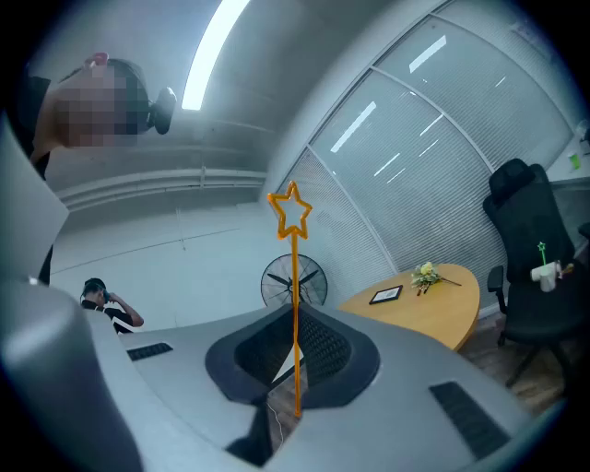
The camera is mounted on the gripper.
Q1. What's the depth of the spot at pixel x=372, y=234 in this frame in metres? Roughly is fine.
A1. 1.2

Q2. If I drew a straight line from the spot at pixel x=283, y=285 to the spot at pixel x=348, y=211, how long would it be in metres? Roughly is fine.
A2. 1.1

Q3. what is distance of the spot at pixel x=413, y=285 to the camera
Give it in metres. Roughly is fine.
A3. 0.6

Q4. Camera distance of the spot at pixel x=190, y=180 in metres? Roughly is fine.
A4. 1.5

